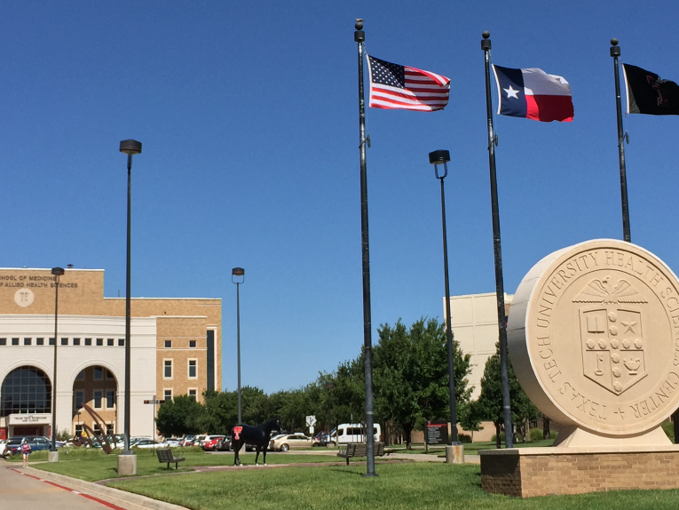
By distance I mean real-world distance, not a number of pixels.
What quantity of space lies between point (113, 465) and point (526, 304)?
2397 cm

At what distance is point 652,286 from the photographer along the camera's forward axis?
55.1ft

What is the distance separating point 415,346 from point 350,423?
2830 centimetres

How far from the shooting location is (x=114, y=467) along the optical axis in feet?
104

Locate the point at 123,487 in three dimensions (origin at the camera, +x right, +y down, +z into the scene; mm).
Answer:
(-5427, 5841, 21851)

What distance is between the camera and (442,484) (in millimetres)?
16588

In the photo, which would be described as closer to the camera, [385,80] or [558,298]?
[558,298]

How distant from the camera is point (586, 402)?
1592cm

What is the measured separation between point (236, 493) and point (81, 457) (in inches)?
1424

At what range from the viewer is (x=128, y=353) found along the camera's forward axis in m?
30.6

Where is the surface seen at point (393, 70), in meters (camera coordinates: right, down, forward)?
(1.27, -4.32, 20.57)

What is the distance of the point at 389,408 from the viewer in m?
46.9

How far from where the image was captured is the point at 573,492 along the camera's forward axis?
1498cm

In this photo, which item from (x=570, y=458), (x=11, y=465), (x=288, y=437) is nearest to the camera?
(x=570, y=458)

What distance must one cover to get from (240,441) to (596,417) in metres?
17.3

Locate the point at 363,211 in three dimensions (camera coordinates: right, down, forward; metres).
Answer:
(0.54, -0.97, 19.74)

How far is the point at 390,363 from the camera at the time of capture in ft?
158

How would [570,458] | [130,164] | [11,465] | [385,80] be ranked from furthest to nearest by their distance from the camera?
[11,465] > [130,164] > [385,80] > [570,458]

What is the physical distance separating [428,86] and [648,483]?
33.2 ft

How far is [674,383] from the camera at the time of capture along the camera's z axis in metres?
16.6

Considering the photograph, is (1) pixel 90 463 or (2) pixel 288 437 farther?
(2) pixel 288 437

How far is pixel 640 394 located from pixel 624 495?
2.45 m

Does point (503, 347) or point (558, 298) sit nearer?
point (558, 298)
